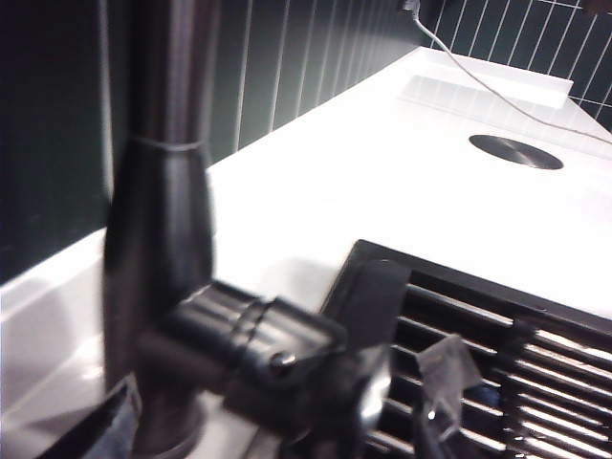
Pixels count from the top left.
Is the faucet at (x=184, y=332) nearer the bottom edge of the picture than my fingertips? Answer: No.
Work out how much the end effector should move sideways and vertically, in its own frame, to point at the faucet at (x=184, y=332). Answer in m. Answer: Left by 0.037 metres / down by 0.025 metres.
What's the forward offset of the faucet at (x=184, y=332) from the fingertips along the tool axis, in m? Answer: Approximately 0.051 metres.
